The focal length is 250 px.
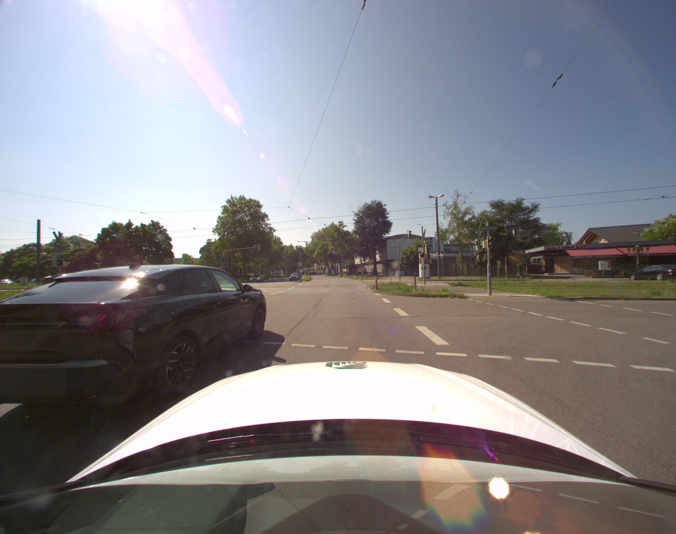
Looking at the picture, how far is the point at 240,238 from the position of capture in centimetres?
4954

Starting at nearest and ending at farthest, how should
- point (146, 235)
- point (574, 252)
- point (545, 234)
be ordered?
point (574, 252) → point (146, 235) → point (545, 234)

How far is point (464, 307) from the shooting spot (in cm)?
943

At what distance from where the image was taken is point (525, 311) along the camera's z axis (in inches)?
334

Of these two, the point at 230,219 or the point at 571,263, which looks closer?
the point at 571,263

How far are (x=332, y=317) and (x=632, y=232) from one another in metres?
52.5

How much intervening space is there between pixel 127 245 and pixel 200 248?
2735 cm

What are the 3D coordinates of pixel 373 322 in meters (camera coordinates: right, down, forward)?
(0.86, 1.59, 7.12)

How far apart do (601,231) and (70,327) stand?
57.4 meters

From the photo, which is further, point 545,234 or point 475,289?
point 545,234

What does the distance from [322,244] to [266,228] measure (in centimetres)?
1509

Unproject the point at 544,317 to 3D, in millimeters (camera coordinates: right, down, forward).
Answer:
(6043, 1539, 7580)

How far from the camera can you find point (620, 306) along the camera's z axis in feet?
29.3

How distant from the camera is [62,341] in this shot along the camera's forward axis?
6.77ft

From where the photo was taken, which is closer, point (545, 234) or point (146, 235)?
point (146, 235)

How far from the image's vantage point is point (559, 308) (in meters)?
8.92

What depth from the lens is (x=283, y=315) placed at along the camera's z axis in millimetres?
8637

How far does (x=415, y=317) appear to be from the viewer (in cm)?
773

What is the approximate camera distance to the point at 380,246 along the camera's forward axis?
213 feet

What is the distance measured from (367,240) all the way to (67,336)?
61.0 meters

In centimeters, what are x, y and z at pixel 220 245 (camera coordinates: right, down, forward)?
(-2534, -413, 5244)

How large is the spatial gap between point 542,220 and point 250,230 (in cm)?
6588

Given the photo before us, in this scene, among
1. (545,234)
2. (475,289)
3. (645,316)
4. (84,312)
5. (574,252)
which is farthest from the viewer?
(545,234)
